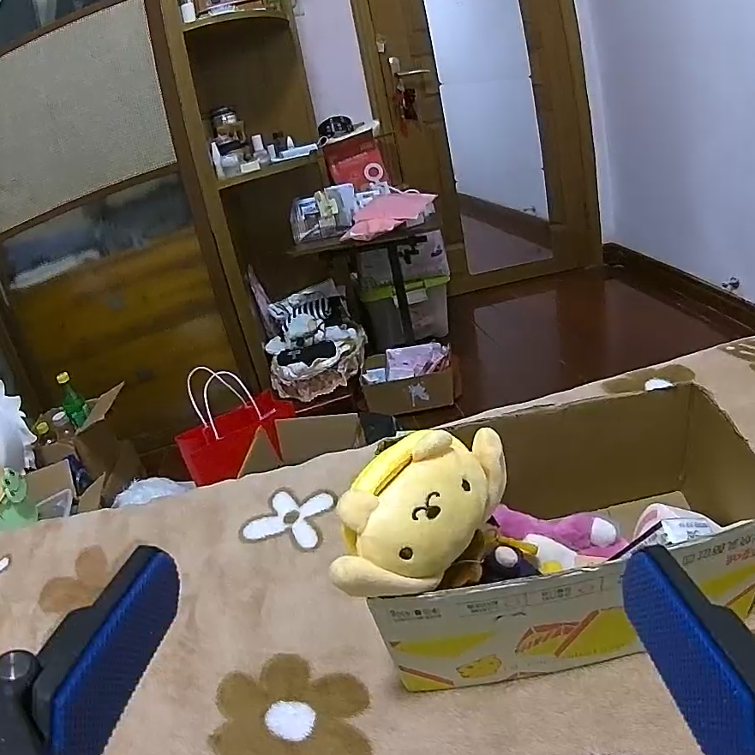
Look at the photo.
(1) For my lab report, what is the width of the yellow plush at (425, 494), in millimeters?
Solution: 64 mm.
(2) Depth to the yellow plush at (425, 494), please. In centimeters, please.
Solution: 25.2 cm.
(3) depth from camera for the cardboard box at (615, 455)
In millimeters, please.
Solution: 380 mm.
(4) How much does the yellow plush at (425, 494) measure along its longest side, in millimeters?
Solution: 95 mm.
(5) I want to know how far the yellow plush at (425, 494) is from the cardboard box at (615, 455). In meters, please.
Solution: 0.198 m.
